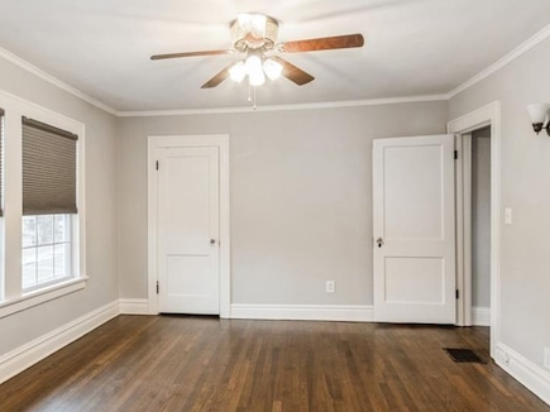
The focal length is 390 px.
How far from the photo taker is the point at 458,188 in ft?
13.9

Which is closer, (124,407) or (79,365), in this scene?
(124,407)

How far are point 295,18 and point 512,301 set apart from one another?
8.62ft

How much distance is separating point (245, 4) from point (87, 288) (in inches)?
125

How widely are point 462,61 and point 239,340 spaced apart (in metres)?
3.11

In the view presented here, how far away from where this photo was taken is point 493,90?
11.3 feet

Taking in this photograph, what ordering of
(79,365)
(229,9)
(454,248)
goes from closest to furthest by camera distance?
(229,9)
(79,365)
(454,248)

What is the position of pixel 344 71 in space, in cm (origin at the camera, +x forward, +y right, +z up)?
(342, 58, 116)

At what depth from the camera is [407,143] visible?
14.0ft

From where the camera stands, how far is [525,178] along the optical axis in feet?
9.85

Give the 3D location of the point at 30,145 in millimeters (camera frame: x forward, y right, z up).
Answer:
(3019, -2022, 497)

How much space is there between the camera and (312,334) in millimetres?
3998

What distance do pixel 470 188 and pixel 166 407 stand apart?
3627 mm

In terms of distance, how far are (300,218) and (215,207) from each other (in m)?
0.99

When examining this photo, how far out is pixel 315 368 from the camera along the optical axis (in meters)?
3.14

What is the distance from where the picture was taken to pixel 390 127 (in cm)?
446

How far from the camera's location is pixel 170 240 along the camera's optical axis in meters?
4.55

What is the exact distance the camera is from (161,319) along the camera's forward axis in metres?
4.40

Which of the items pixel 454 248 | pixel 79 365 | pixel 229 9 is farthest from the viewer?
pixel 454 248

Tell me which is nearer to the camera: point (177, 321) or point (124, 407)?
point (124, 407)

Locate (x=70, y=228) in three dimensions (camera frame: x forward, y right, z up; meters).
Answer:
(3.70, -2.06, -0.22)

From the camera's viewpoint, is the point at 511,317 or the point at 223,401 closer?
the point at 223,401

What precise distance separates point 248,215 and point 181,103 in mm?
1475
